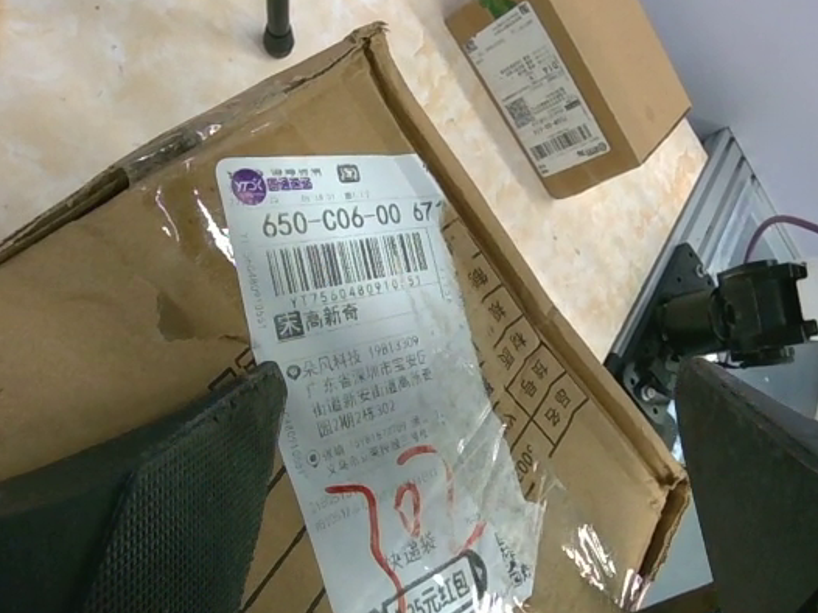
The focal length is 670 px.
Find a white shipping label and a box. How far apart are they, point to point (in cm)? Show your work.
White shipping label: pixel (512, 50), depth ≈ 52.3 cm
Box: pixel (554, 35), depth ≈ 49.6 cm
Gap in the image plane ≈ 3.0 cm
Depth gap = 52.3 − 49.6 = 2.7 cm
Total distance = √(gap in the image plane² + depth gap²) = √(3.0² + 2.7²) = 4.0 cm
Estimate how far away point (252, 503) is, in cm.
12.8
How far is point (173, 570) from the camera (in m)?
0.094
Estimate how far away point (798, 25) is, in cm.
71.4
